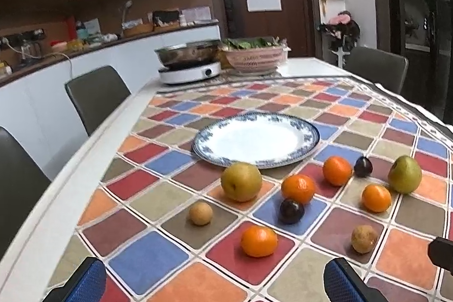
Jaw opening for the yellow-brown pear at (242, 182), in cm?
5.0
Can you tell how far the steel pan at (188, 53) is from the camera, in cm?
87.8
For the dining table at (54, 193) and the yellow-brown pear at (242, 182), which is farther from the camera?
dining table
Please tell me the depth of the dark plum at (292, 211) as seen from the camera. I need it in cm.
27.3
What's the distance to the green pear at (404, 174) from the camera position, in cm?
26.8
